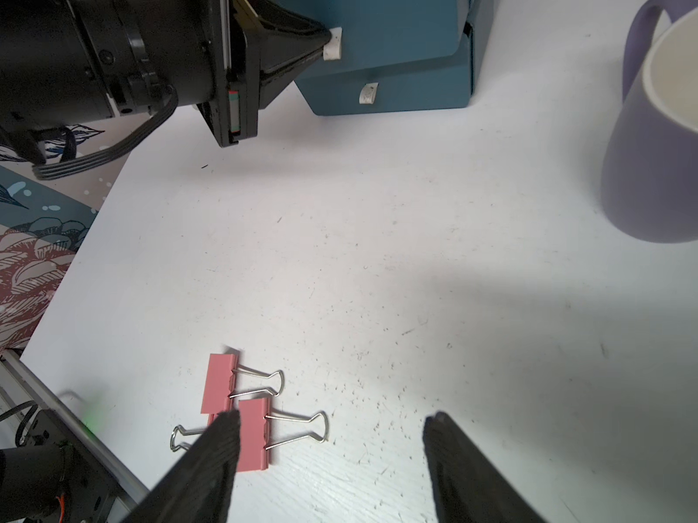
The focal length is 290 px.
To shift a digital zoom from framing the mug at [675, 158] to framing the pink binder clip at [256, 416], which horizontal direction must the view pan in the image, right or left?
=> Left
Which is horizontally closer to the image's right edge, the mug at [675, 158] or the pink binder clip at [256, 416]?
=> The mug
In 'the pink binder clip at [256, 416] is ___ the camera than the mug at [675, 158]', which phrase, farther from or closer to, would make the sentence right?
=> Farther from
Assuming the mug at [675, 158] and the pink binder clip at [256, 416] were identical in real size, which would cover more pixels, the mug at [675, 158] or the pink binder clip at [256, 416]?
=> The mug
